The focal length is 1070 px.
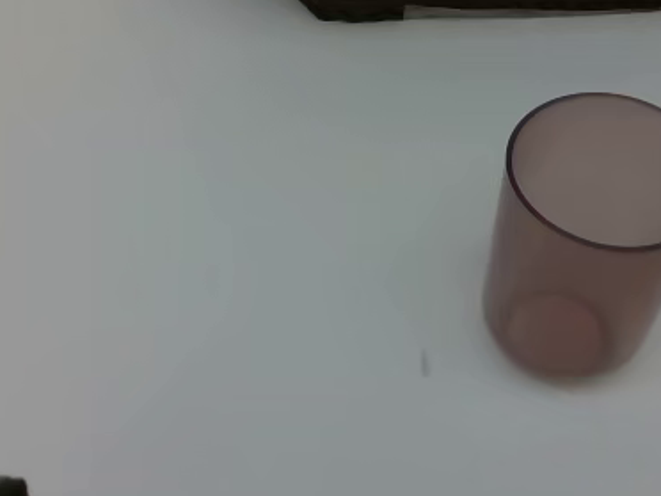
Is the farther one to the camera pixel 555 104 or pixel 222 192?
pixel 222 192

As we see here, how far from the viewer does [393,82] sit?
50.7 cm

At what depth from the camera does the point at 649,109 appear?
0.36 m

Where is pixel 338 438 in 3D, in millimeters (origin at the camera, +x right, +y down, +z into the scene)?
(3, 69, 393)

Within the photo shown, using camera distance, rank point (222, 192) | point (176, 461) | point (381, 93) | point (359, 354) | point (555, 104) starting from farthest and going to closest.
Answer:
point (381, 93) → point (222, 192) → point (359, 354) → point (176, 461) → point (555, 104)

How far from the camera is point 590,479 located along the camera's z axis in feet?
1.26

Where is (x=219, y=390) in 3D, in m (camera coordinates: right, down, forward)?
(-0.042, 0.053, 0.404)

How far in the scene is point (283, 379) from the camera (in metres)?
0.41

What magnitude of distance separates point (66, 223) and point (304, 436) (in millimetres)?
139

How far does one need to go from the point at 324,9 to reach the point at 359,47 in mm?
27

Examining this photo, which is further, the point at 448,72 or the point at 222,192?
the point at 448,72

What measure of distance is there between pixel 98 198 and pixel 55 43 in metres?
0.10

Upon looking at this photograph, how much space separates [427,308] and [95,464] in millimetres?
140

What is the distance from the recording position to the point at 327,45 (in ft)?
1.71

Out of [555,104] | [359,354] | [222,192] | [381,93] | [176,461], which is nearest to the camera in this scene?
[555,104]

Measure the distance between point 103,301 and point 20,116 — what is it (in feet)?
0.36

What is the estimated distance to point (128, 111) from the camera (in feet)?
1.61

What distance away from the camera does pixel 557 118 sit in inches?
14.45

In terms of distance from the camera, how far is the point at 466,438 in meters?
0.40

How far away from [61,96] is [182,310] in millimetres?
132

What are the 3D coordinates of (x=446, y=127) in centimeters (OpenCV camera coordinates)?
(5.3, -5.5, 49.0)

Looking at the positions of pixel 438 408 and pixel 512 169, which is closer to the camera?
pixel 512 169

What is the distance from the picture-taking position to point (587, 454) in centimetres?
39.1
